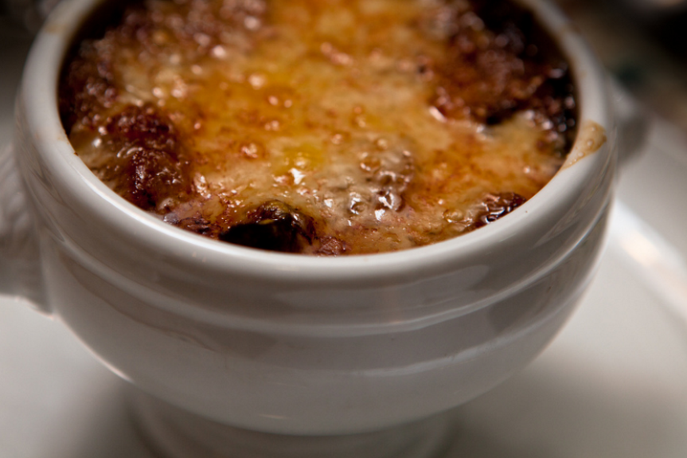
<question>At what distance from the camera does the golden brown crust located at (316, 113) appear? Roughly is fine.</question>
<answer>Roughly 9in.</answer>
